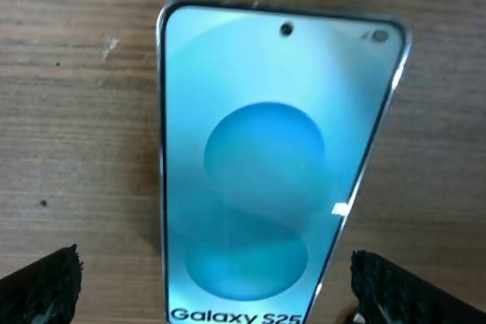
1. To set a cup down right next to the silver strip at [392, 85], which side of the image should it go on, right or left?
Right
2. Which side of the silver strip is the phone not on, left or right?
Right
